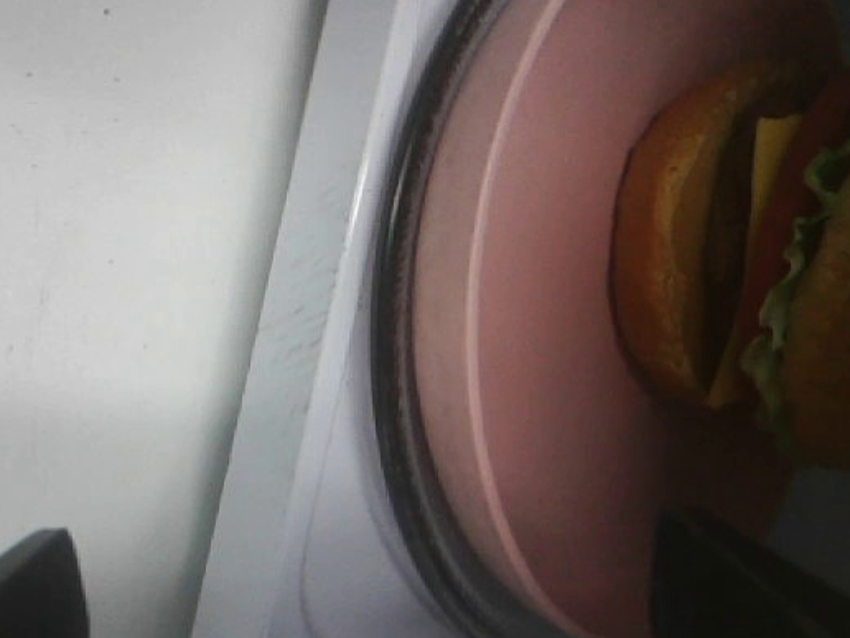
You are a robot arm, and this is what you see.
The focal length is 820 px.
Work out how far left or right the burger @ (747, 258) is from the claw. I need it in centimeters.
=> Maybe 10.1 centimeters right.
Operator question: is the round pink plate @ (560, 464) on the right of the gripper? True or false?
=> true
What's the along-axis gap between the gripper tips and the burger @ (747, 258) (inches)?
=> Still 4.0 inches.
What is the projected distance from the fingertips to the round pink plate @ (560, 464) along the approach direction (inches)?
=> Around 4.4 inches forward.
